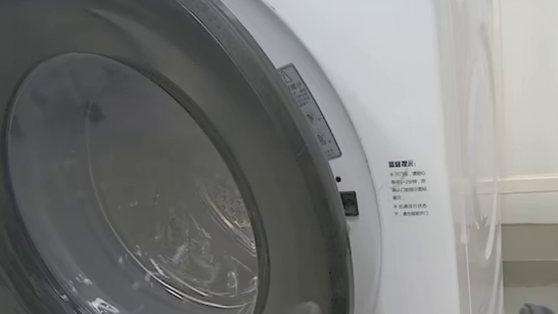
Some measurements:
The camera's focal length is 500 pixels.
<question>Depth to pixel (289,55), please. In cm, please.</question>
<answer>41.0 centimetres</answer>
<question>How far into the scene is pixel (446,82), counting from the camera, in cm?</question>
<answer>37.0 centimetres</answer>
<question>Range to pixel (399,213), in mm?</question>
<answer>392 millimetres</answer>
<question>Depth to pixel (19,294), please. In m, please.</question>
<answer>0.586 metres</answer>
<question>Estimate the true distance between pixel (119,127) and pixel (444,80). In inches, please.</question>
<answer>13.0 inches</answer>
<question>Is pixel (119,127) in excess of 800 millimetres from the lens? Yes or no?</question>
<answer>no</answer>
